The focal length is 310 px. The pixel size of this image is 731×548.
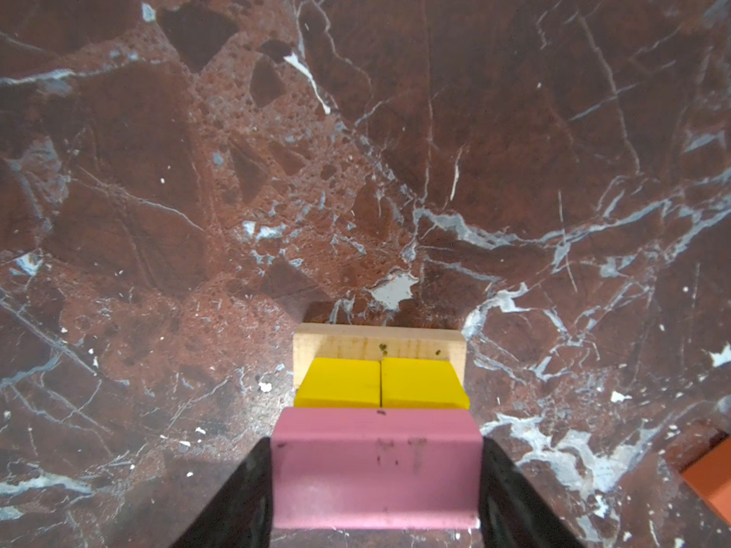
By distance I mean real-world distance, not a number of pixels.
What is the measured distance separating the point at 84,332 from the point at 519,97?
0.739ft

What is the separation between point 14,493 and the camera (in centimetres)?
17.4

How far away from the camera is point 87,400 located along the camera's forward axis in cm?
16.1

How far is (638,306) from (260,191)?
179 millimetres

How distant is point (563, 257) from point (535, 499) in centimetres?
10.2

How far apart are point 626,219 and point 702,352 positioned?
7.2cm

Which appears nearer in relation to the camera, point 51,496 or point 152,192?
point 152,192

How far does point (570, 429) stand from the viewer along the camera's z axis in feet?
0.494

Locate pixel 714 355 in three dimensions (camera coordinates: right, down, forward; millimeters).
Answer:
(164, 36, 141)

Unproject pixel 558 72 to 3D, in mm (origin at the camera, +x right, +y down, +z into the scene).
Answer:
(79, -77, 125)

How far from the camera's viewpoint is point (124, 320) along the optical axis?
0.502 ft

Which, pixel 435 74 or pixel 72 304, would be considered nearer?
pixel 435 74

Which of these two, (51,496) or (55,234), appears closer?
(55,234)

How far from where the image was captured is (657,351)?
14.2cm

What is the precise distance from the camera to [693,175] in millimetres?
129

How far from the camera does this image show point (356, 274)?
0.470 feet

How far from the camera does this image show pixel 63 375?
0.524 feet
